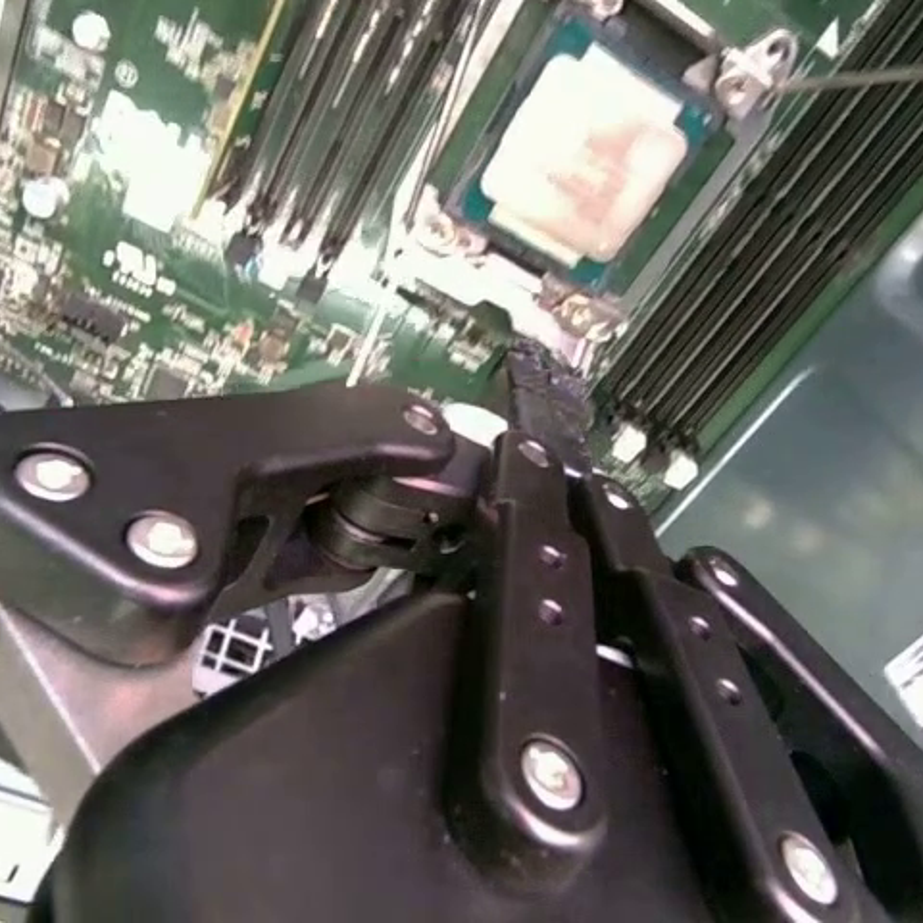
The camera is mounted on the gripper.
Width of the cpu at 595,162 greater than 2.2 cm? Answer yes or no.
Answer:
Yes.
